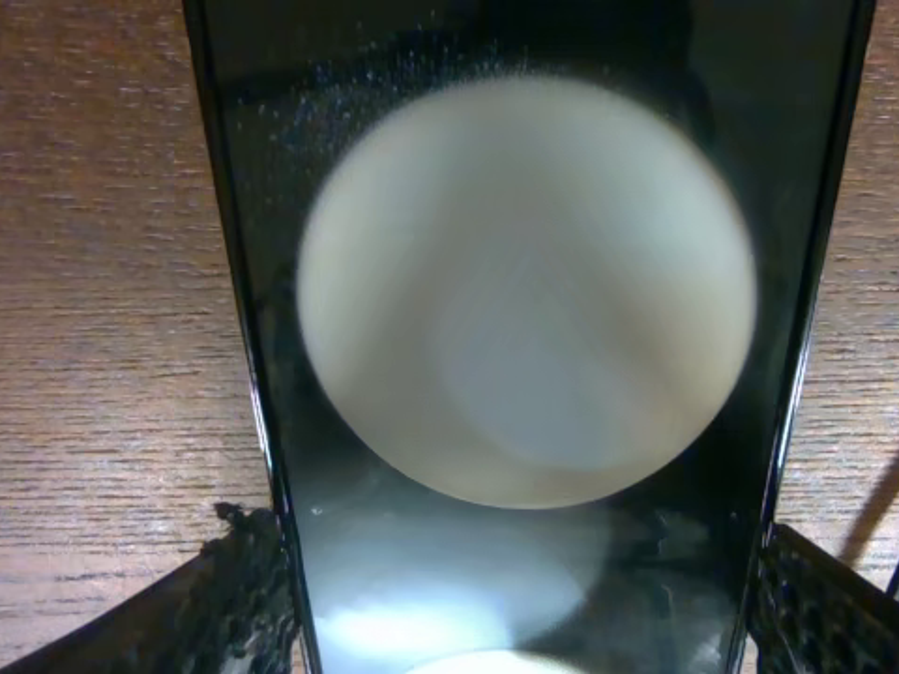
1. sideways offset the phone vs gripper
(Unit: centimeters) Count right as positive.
1.0
